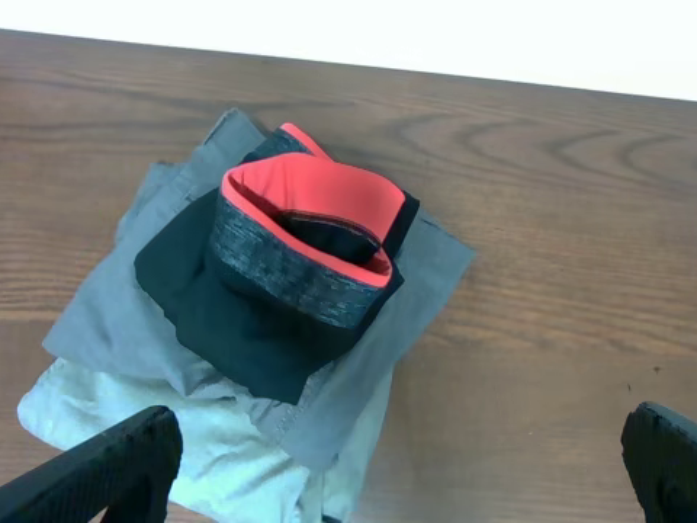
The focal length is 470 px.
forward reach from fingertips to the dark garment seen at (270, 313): 21.4 cm
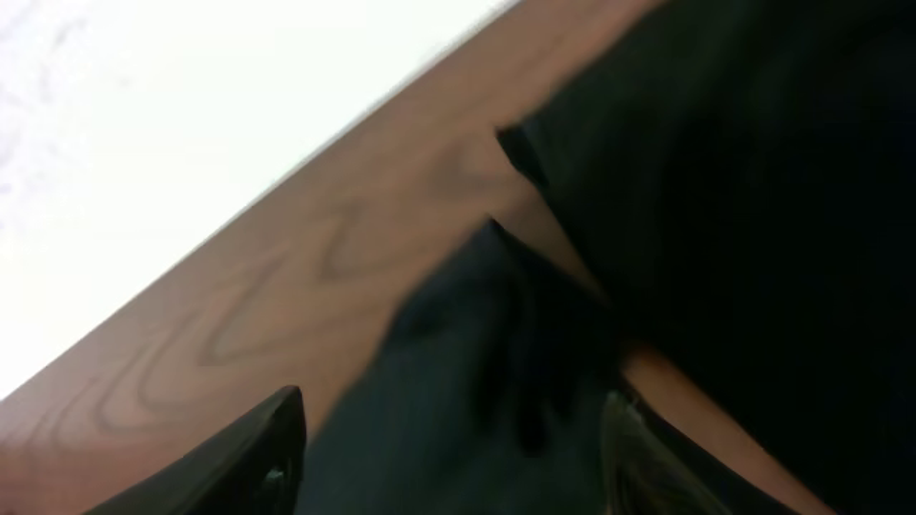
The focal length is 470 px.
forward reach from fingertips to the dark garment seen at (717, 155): 7.4 cm
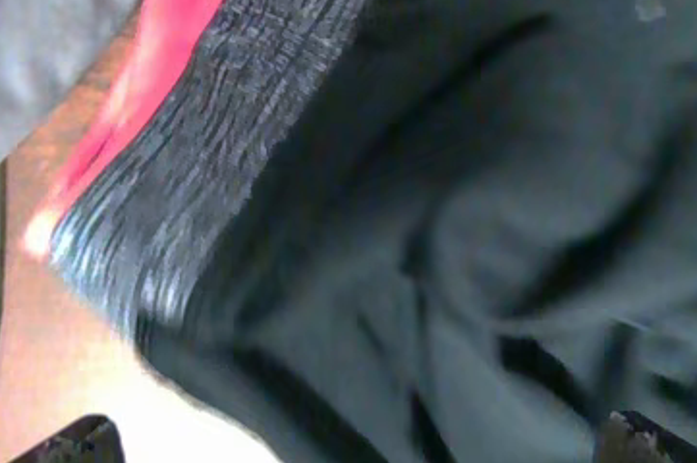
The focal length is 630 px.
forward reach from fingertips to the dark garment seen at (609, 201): 10.9 cm
